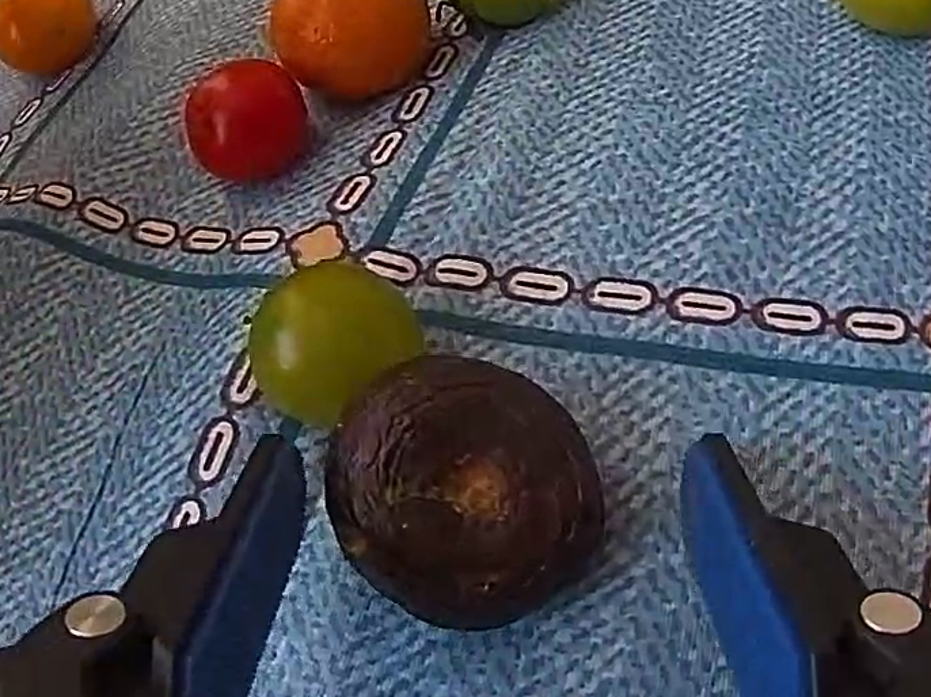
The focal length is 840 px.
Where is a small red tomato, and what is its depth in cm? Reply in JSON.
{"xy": [242, 111], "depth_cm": 18.3}
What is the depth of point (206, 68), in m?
0.220
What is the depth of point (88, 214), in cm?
19.4
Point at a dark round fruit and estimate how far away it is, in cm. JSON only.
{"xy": [462, 484], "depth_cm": 11.4}
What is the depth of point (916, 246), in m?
0.148
